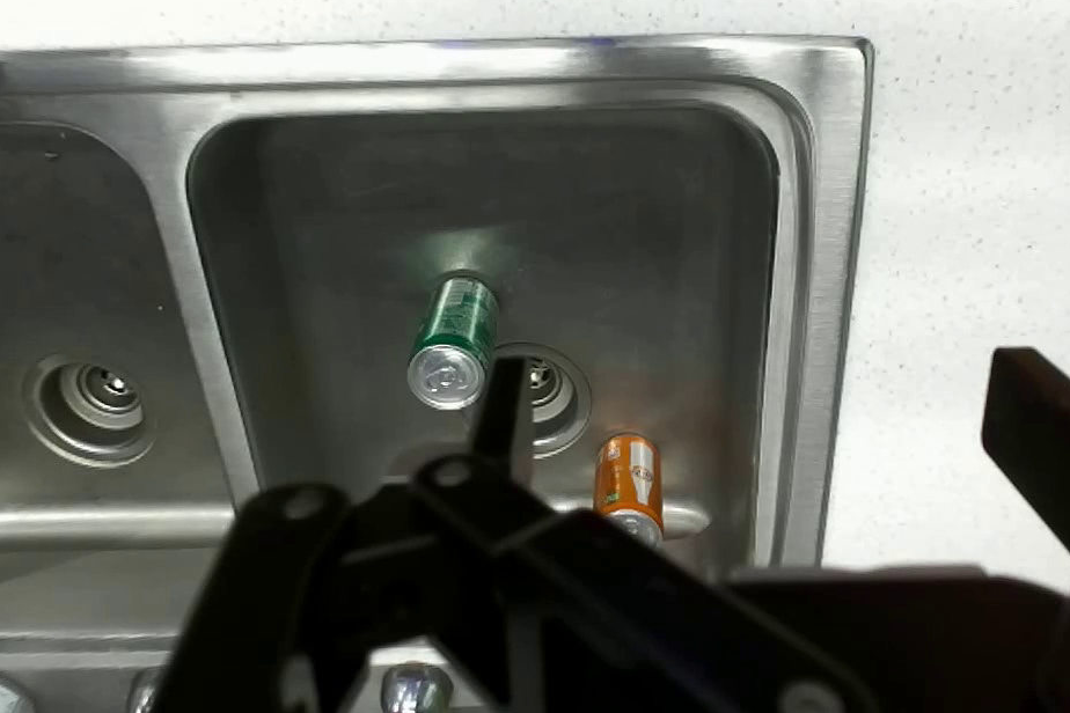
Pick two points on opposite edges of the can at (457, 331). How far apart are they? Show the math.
Real size: about 10.2 cm
Opposite edges: (438, 407), (471, 278)
Size in pixels = sqrt((471 - 438)^2 + (407 - 278)^2) = 133 px
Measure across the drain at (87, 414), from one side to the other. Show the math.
Real size: about 8.9 cm
Opposite edges: (80, 461), (96, 362)
Size in pixels = sqrt((96 - 80)^2 + (461 - 362)^2) = 100 px
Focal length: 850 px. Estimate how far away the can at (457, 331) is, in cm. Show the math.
Depth = focal length * real size / size in pixels = 850 * 10.2 / 133 = 65.2 cm
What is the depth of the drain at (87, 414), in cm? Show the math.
Depth = focal length * real size / size in pixels = 850 * 8.9 / 100 = 75.7 cm
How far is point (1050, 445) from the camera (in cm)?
13.7
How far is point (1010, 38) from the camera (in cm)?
45.6
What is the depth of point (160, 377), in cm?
69.9
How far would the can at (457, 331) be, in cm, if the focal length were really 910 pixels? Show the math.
Depth = focal length * real size / size in pixels = 910 * 10.2 / 133 = 69.8 cm
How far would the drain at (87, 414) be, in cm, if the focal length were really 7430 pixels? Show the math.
Depth = focal length * real size / size in pixels = 7430 * 8.9 / 100 = 661.3 cm
